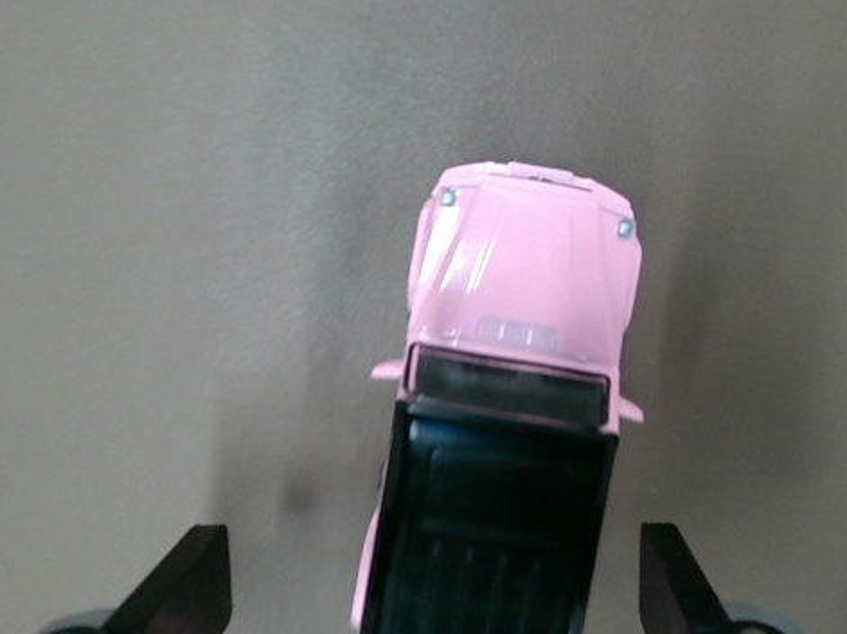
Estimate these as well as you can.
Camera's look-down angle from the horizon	83°
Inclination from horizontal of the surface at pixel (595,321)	19°
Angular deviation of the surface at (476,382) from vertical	57°
